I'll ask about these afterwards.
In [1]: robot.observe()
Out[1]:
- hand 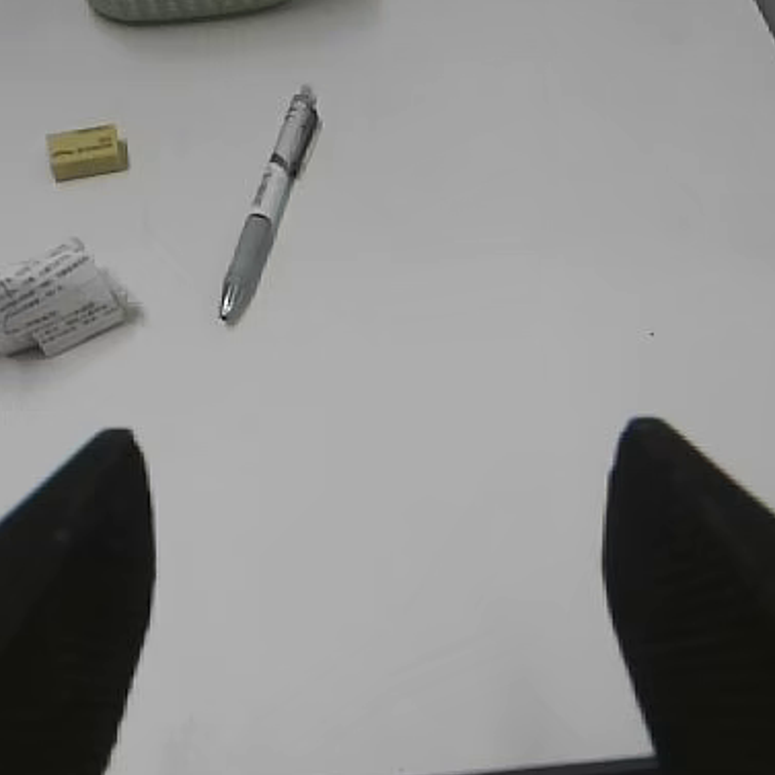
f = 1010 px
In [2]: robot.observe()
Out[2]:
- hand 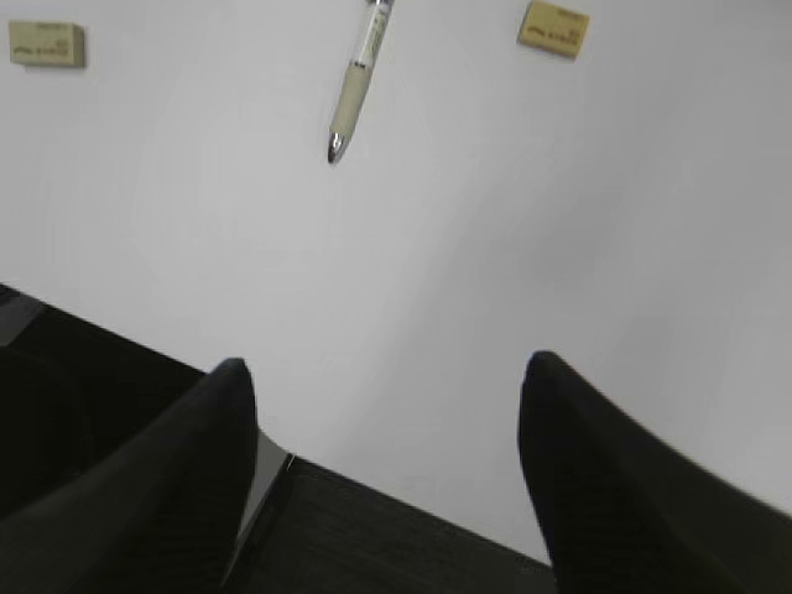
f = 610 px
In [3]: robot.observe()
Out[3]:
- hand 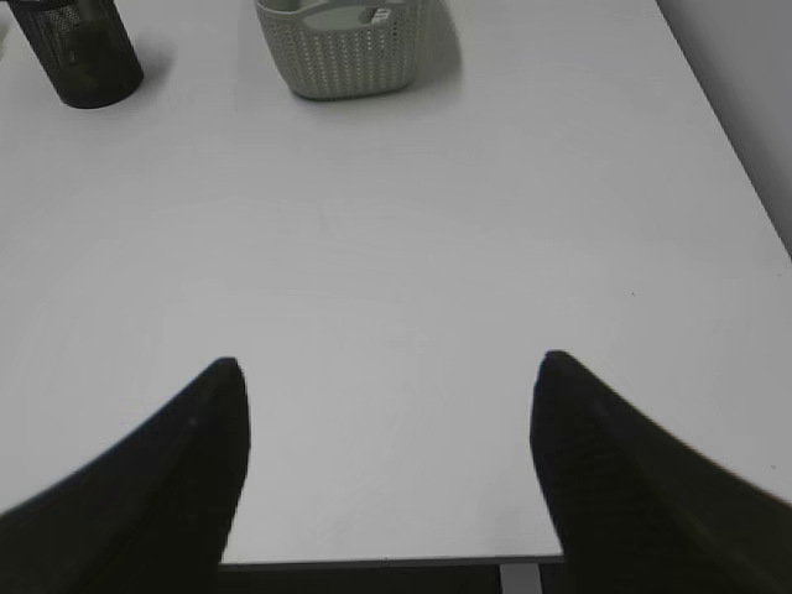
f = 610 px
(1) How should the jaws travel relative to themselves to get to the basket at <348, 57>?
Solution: left: 1.1 inches; up: 1.1 inches; forward: 16.8 inches
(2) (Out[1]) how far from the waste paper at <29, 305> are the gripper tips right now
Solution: around 11.6 inches
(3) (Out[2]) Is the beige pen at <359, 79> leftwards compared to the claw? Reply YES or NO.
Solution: YES
